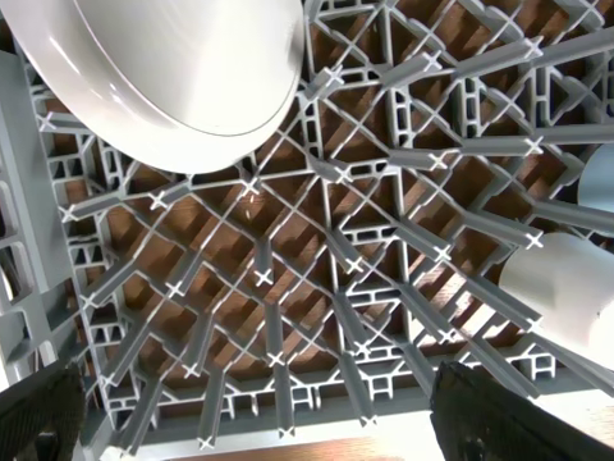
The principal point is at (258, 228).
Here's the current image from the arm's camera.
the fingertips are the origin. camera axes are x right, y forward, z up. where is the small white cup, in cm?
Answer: (19.5, 14.9, -1.2)
